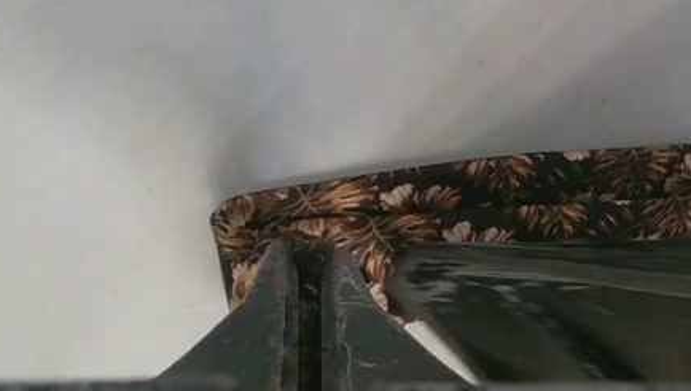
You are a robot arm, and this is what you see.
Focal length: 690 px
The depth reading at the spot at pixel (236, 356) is 0.085m.
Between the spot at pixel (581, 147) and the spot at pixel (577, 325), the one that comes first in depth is the spot at pixel (577, 325).
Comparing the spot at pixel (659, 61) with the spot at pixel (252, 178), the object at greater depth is the spot at pixel (659, 61).
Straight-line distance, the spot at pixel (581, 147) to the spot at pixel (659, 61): 0.033m.
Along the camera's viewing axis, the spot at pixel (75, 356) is 0.180m out.
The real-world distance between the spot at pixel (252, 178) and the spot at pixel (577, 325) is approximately 0.086m.
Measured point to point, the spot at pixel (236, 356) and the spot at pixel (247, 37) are 0.092m apart.
